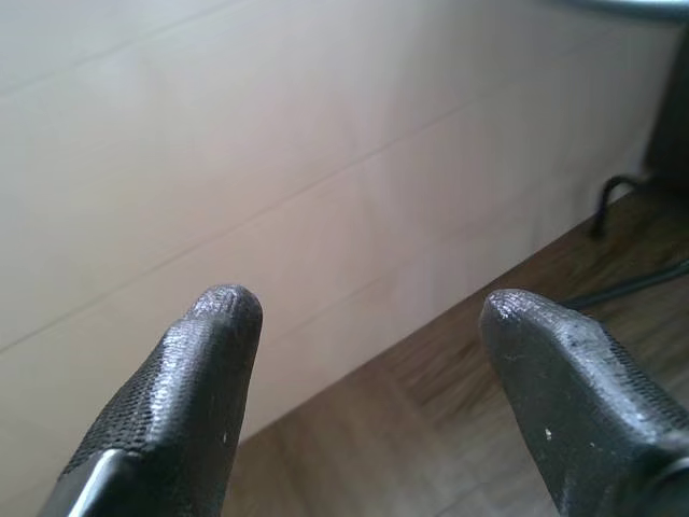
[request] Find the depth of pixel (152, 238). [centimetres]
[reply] 53.5
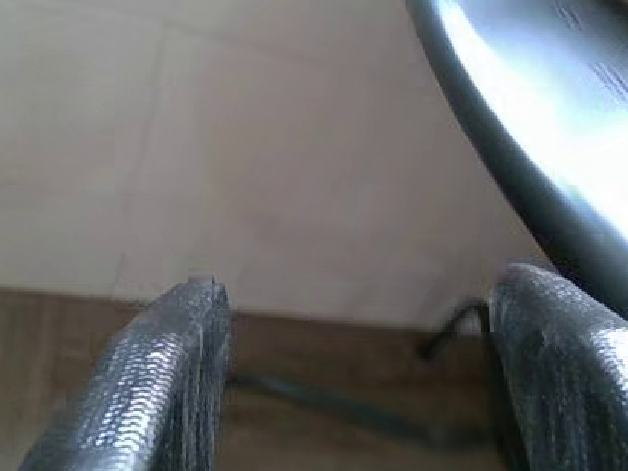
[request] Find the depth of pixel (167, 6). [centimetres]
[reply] 55.1
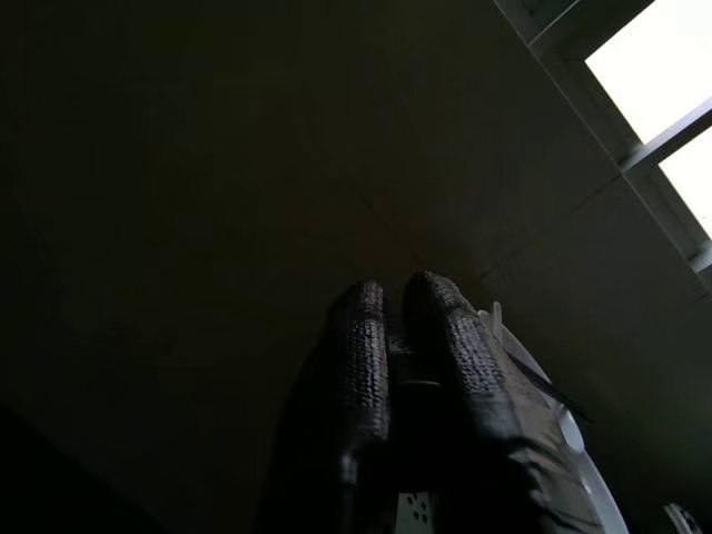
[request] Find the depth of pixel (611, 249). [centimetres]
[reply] 51.7
